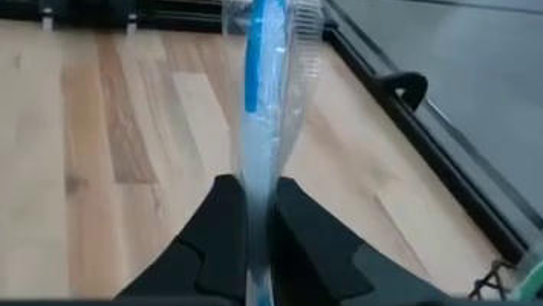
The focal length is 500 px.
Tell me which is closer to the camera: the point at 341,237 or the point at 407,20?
the point at 341,237

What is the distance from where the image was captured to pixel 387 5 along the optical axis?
11.643 feet

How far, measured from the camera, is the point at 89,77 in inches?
21.15

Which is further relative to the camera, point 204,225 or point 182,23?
point 182,23

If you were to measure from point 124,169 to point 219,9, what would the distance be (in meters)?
0.37

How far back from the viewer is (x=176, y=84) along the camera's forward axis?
0.57 m

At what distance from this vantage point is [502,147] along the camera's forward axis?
8.151ft

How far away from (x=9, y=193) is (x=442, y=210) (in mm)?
421

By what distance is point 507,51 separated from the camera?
11.410 feet

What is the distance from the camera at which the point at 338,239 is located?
7.8 centimetres

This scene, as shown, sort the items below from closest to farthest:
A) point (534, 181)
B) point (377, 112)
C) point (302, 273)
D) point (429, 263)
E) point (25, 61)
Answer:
point (302, 273) < point (429, 263) < point (25, 61) < point (377, 112) < point (534, 181)

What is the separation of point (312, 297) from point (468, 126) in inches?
104.49

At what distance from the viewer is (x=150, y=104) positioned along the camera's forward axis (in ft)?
1.75

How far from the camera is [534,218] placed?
2.13 meters

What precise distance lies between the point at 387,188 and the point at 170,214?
241mm

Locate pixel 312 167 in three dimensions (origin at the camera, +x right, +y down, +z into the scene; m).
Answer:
(0.041, 0.014, 0.536)

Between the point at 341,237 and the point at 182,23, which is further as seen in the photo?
the point at 182,23

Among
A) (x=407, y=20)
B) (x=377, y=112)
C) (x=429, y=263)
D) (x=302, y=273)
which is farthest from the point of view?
(x=407, y=20)

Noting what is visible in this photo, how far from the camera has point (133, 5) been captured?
25.09 inches

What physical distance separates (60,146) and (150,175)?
0.09m

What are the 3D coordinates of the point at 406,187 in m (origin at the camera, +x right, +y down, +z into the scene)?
(0.141, 0.035, 0.557)

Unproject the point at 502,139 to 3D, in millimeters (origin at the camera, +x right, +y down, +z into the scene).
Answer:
(1095, -69, 2536)

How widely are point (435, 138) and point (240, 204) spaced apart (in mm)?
563
